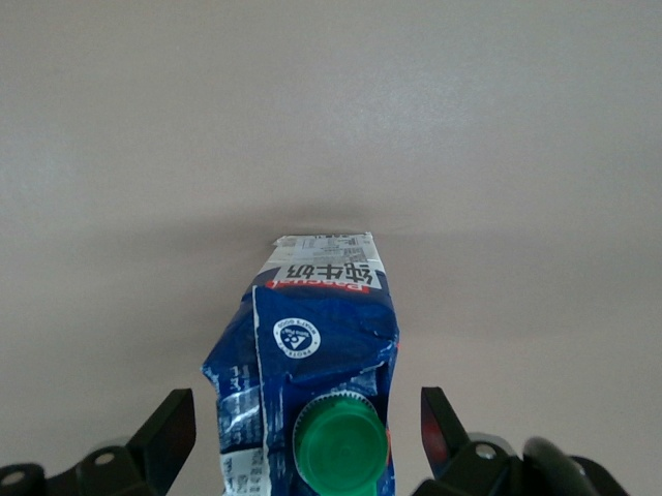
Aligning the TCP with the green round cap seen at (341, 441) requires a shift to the right.
